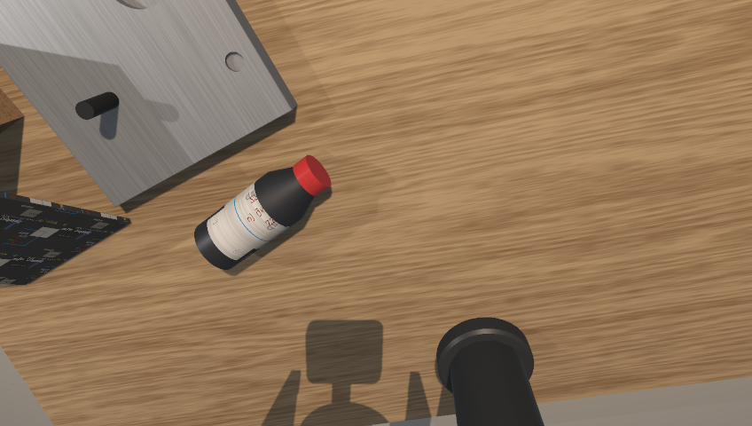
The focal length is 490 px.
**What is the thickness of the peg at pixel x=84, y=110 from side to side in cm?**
1.2

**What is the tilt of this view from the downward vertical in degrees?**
25

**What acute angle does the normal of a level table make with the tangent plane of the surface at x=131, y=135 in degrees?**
90

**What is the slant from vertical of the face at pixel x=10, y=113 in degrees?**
0

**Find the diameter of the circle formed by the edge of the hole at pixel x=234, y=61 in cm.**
1.4

